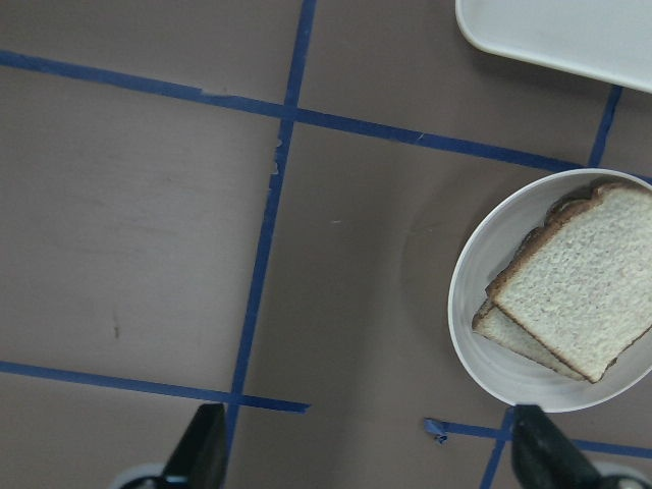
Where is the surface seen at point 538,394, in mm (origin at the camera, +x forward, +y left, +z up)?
(394, -175, -124)

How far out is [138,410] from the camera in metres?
0.39

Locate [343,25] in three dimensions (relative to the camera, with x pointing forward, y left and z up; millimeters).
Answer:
(333, -11, 155)

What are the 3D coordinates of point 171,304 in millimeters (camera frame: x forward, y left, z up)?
(373, 124, -46)

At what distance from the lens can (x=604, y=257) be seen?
34.6 cm

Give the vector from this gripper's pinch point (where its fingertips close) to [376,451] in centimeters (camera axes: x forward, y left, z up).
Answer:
(25.8, -3.0, -12.5)

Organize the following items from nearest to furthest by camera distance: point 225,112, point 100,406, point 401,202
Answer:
1. point 225,112
2. point 401,202
3. point 100,406

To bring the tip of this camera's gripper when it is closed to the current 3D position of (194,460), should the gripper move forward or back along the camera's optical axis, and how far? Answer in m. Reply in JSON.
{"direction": "back", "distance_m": 0.046}

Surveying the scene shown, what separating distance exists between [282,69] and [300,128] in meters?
0.04

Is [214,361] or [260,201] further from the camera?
[214,361]

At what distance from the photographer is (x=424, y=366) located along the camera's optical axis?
40.1 cm

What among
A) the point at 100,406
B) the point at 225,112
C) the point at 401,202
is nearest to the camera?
the point at 225,112

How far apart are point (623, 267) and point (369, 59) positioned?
0.24 meters

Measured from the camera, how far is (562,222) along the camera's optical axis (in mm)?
345

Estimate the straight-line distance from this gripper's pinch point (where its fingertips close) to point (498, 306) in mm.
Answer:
228

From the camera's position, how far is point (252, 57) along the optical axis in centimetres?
33.4

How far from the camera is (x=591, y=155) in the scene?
1.205 feet

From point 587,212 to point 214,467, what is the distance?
1.031 ft

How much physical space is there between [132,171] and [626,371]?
1.397ft

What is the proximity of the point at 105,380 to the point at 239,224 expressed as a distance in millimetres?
172

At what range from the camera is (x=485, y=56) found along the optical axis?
343mm

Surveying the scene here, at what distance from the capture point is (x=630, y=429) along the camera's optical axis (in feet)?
1.42

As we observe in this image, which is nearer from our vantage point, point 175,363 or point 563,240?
point 563,240

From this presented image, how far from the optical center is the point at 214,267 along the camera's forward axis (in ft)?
1.21

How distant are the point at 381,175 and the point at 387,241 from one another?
0.05m

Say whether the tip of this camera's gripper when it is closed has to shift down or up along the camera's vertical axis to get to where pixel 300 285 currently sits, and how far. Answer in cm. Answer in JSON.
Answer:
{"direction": "up", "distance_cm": 2.6}

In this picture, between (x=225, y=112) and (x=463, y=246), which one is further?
(x=463, y=246)
